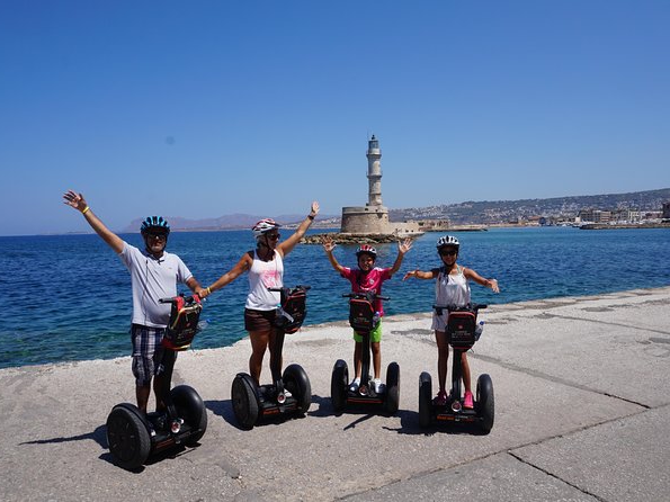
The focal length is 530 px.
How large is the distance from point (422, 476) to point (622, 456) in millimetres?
1664

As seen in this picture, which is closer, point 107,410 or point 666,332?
point 107,410

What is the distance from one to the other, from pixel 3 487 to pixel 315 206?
151 inches

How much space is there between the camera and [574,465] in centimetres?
408

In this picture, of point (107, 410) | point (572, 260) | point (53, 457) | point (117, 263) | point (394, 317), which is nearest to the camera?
point (53, 457)

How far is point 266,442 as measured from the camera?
469 cm

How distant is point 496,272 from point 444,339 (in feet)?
110

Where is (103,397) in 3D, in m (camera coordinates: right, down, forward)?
(-2.57, 1.63, 5.97)

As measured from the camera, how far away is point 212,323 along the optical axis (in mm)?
17622

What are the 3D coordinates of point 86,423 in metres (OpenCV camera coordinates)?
(-2.41, 1.67, 5.21)

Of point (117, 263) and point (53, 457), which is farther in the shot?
point (117, 263)

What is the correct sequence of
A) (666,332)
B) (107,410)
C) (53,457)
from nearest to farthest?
(53,457) < (107,410) < (666,332)

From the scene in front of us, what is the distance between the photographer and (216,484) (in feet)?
12.8

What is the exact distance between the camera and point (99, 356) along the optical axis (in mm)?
13058

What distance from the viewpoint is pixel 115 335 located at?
16.2 meters

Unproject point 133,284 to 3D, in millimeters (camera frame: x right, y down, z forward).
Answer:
(-1686, 279, 4500)

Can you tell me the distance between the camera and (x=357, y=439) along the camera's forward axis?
15.5ft

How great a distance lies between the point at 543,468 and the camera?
4.03m

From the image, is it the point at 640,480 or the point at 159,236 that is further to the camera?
the point at 159,236

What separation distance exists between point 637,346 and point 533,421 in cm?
406

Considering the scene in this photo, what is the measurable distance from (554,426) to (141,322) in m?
3.81

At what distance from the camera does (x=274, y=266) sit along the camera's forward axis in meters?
5.23

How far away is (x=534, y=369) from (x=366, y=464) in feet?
11.7
